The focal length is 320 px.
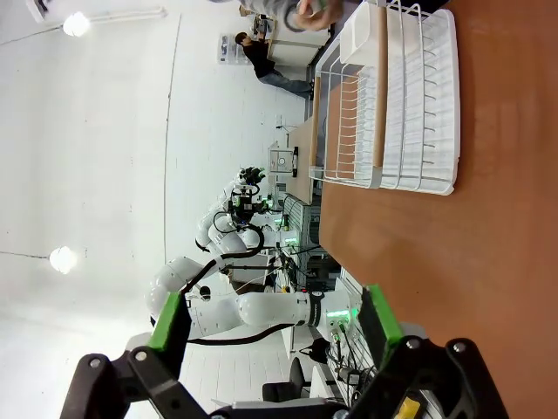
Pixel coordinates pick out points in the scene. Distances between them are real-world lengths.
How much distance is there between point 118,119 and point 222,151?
1.861 metres

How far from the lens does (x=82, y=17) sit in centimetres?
376.8

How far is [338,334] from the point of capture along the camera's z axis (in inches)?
41.69

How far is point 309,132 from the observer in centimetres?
216.9

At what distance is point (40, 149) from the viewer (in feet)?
13.386

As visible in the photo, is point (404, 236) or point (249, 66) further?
point (249, 66)

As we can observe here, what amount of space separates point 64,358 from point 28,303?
150.5 centimetres

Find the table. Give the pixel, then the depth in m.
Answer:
[488, 228], 0.352 m

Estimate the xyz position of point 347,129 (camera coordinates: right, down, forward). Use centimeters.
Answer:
(21.3, -26.9, 95.2)

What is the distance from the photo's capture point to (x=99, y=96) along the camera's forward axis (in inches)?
168.31

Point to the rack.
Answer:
[392, 97]

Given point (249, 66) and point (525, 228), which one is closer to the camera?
point (525, 228)

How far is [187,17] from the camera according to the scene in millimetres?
4399

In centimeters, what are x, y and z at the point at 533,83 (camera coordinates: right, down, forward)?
(29.6, -15.4, 25.7)

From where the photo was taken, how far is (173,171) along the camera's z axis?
4.942 metres

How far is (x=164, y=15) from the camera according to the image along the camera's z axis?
4275 millimetres

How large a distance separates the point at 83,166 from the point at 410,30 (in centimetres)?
529.0

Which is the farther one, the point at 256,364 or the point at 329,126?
the point at 256,364

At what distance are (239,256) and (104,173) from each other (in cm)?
439.0
